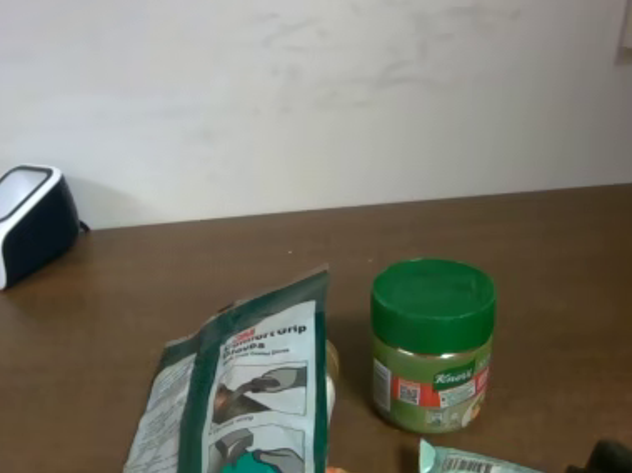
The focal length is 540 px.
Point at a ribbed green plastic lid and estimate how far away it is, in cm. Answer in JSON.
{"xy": [432, 293], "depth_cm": 28.7}
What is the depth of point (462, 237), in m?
0.523
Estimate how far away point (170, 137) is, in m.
0.592
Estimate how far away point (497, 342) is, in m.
0.379
